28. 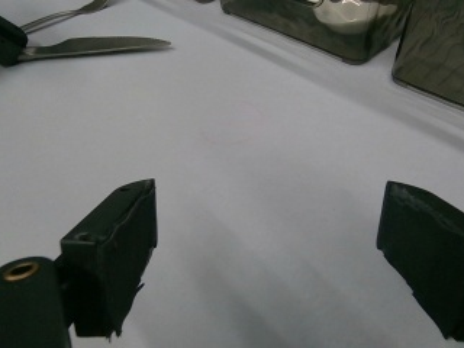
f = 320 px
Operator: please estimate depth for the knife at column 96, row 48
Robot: around 10.6 inches
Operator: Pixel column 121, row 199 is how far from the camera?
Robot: around 3.2 inches
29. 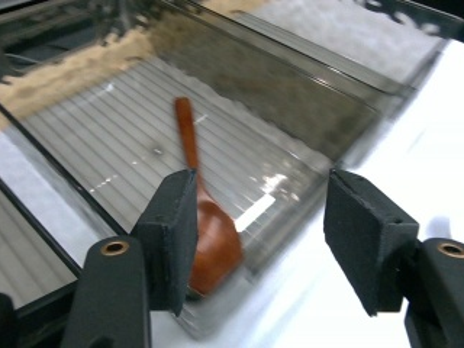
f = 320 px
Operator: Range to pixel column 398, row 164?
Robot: around 10.3 inches
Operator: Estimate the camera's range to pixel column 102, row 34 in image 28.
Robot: around 11.4 inches
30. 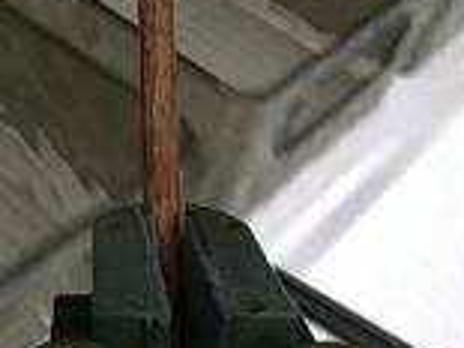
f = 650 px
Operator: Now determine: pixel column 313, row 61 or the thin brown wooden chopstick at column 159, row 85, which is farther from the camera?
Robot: pixel column 313, row 61
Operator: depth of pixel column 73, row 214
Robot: around 8.8 inches
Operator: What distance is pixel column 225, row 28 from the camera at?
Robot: around 13.4 inches
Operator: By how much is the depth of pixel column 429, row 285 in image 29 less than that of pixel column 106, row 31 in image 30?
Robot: 5.5 inches
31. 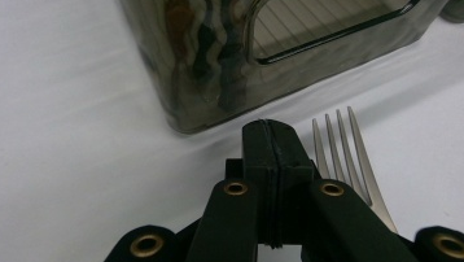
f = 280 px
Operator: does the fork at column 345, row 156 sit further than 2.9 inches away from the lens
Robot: yes
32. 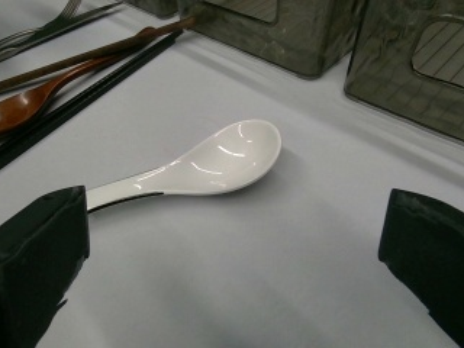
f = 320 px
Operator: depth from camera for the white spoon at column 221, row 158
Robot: around 6.7 inches
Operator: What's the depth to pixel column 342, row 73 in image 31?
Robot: around 5.8 inches
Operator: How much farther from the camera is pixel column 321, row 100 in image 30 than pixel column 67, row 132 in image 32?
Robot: 1.6 inches
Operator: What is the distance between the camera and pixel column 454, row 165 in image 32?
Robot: around 7.0 inches
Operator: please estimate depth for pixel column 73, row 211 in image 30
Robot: around 8.8 inches
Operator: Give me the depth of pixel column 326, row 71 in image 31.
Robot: around 5.4 inches
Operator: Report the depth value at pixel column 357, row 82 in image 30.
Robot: around 10.9 inches
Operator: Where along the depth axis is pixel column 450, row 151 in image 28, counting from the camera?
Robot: around 6.2 inches
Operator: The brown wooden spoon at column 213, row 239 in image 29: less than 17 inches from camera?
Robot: yes
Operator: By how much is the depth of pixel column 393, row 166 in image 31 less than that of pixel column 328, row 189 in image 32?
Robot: 1.9 inches
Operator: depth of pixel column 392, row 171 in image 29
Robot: around 10.1 inches
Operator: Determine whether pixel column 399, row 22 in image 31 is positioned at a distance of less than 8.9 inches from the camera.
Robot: yes
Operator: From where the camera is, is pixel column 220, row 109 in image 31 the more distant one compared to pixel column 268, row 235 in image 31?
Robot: yes
